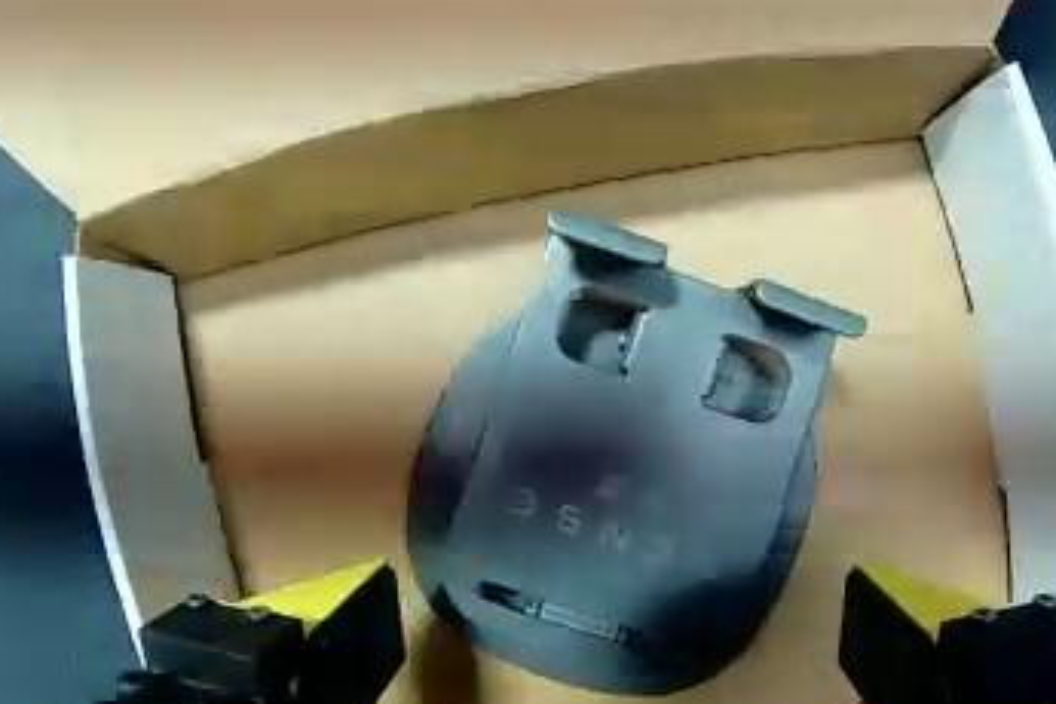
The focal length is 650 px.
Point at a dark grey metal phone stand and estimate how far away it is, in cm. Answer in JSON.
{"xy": [613, 472], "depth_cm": 11.2}
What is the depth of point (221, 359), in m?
0.128
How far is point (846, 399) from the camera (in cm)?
13.4
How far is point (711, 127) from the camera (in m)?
0.119
